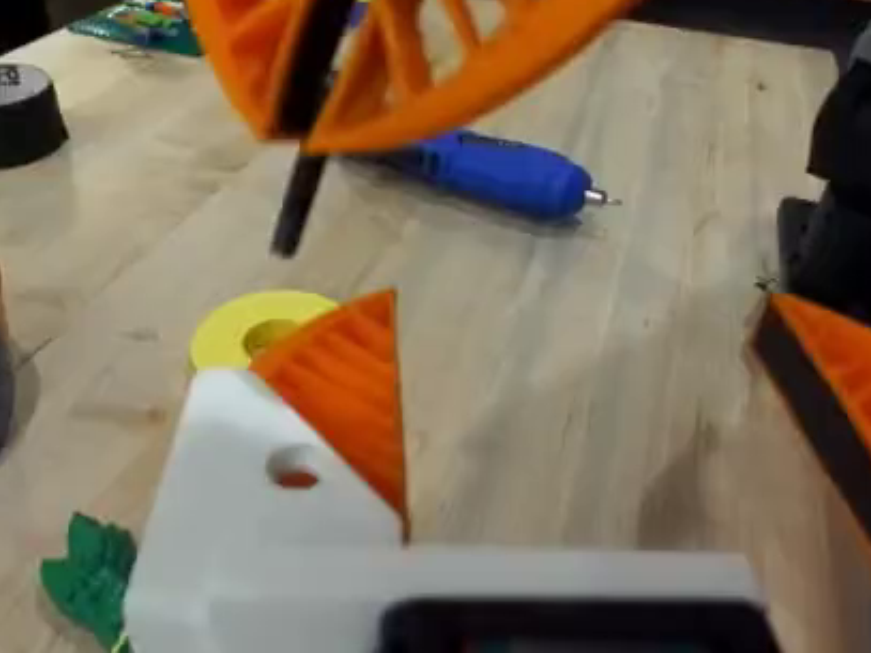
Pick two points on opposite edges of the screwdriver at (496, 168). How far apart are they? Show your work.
Actual size ≈ 4.4 cm
Opposite edges: (486, 202), (505, 140)
Apparent size = √((505 - 486)² + (202 - 140)²) = 65 px
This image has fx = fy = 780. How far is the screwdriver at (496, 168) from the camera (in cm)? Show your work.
Depth = focal length · actual size / apparent size = 780 · 4.4 / 65 = 52.8 cm
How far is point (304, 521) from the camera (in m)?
0.104
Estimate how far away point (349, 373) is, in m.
0.138
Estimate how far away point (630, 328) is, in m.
0.450
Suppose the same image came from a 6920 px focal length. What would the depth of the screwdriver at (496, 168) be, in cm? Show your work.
Depth = focal length · actual size / apparent size = 6920 · 4.4 / 65 = 468.4 cm
